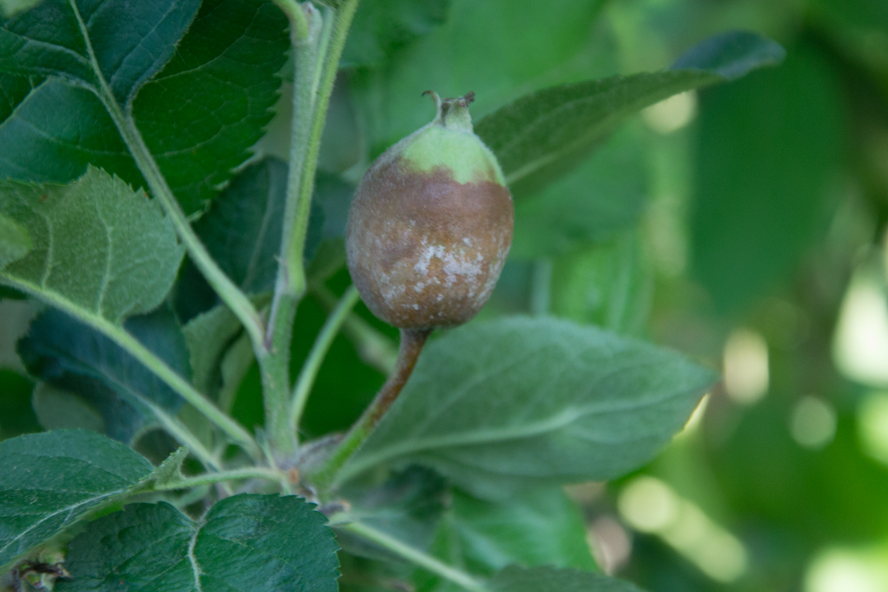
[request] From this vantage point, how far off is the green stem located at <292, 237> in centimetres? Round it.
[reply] 14 cm
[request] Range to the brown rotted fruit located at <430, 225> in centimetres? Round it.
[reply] 12 cm
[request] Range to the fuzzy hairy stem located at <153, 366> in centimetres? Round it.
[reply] 14 cm
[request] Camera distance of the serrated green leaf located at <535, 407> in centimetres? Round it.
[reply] 17 cm
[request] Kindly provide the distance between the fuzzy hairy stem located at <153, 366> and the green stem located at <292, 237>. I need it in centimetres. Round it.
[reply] 2 cm
